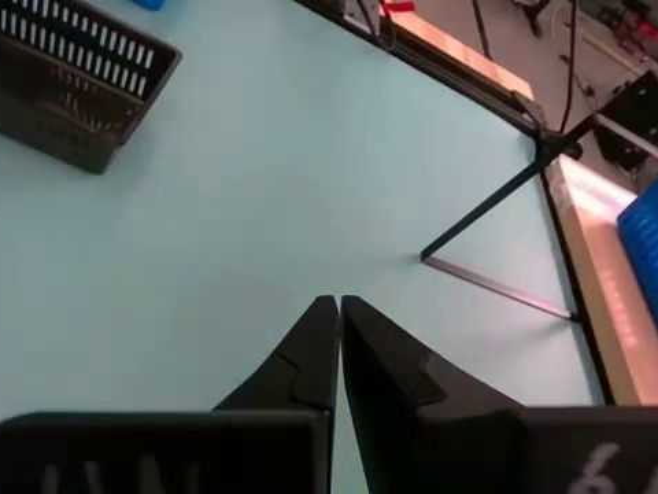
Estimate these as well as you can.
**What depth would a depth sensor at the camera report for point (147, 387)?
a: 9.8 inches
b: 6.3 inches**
a

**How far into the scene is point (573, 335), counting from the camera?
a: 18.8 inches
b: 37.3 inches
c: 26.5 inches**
a

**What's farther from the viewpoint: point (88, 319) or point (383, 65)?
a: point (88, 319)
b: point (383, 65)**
b

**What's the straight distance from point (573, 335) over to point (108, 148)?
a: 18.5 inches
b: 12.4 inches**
a

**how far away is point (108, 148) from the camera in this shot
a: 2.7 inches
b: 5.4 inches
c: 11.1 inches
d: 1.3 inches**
c

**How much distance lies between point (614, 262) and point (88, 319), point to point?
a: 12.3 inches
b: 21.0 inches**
a

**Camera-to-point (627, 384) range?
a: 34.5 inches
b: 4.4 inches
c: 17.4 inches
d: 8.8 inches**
d

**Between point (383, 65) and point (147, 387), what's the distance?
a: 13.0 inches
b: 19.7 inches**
b

